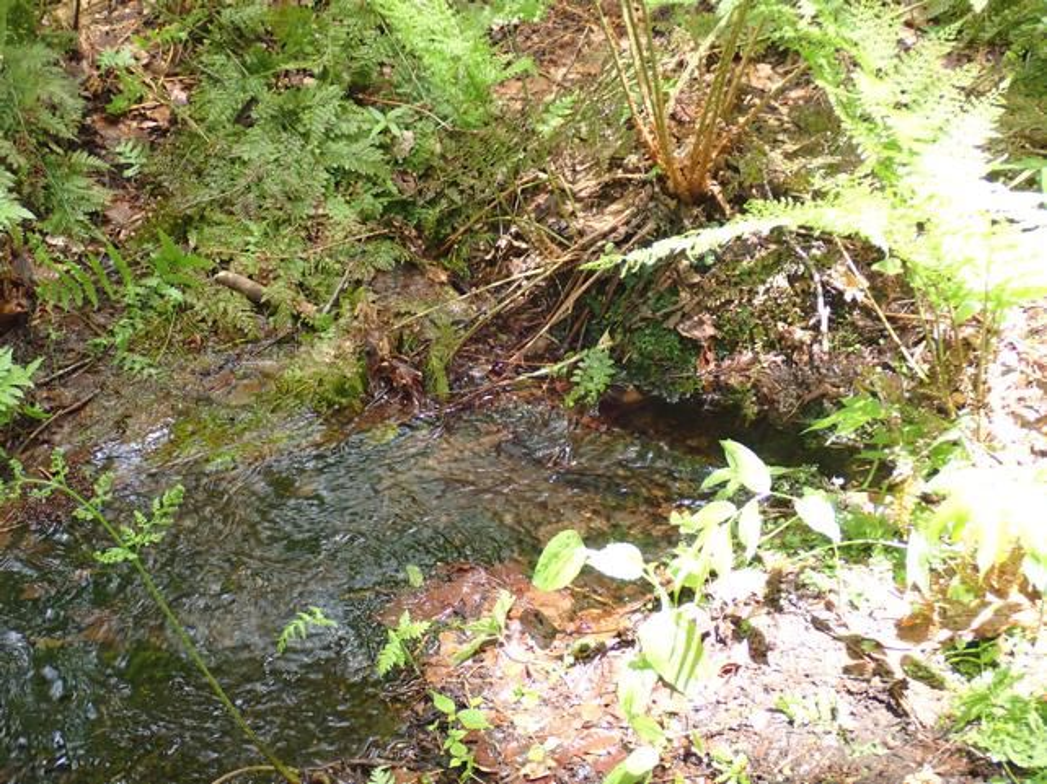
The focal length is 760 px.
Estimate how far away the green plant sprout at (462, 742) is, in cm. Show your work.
Opposite edges: (450, 696), (459, 781)
True size ~ 23.0 cm
Size in the image = sqrt((459 - 450)**2 + (781 - 696)**2) = 85 px
Distance from the camera = focal length * true size / size in the image = 760 * 23.0 / 85 = 205.6 cm
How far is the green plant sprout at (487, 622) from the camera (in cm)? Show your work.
Opposite edges: (515, 598), (453, 660)
True size ~ 26.9 cm
Size in the image = sqrt((515 - 453)**2 + (660 - 598)**2) = 88 px
Distance from the camera = focal length * true size / size in the image = 760 * 26.9 / 88 = 232.3 cm
